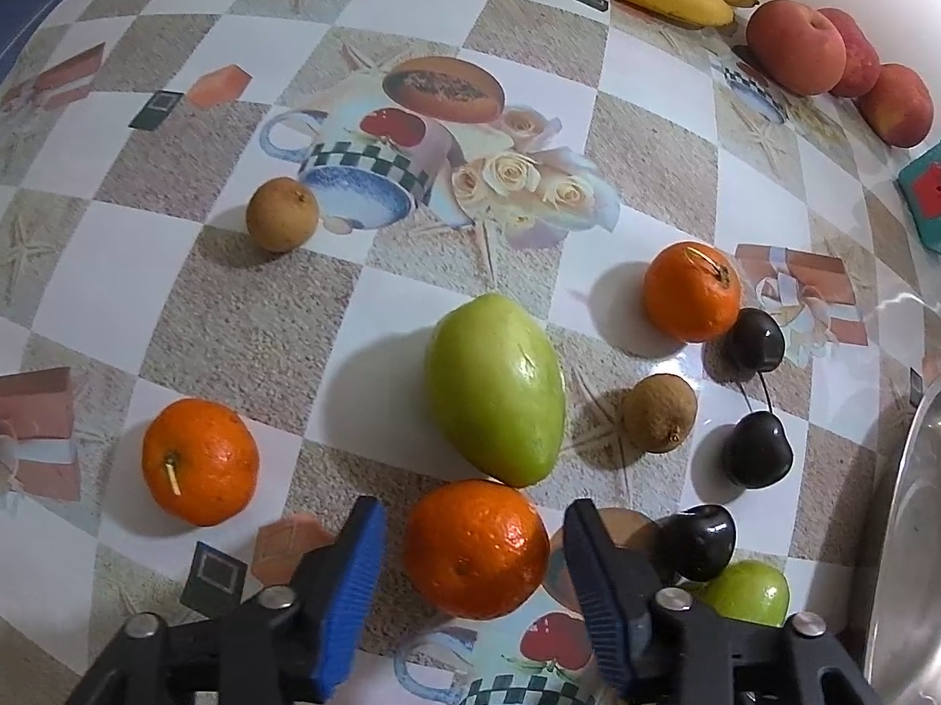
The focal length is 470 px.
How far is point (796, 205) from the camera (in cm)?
19.2
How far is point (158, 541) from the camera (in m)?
0.125
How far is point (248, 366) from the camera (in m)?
0.140
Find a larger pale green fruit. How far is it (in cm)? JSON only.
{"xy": [497, 389], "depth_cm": 11.6}
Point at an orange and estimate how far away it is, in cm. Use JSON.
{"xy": [476, 550], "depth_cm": 10.9}
